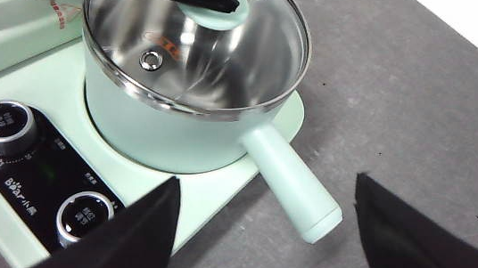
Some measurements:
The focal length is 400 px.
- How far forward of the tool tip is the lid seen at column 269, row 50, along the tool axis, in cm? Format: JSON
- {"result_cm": 20.3}
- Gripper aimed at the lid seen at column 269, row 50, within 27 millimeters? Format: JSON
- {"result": true}
